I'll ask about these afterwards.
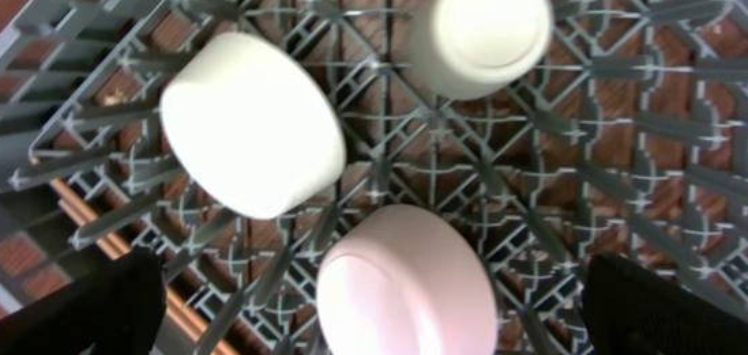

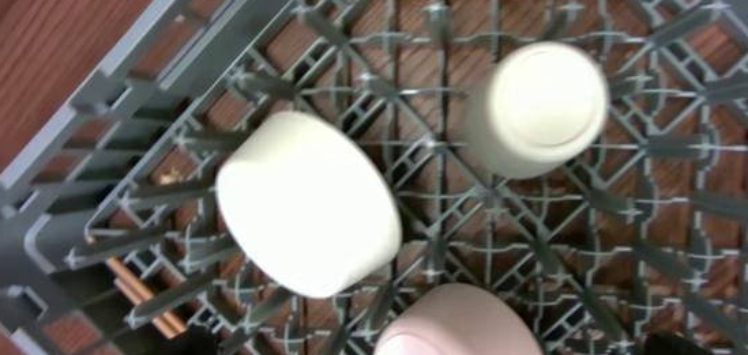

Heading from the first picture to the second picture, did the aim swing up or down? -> Up
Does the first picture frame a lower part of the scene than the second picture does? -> Yes
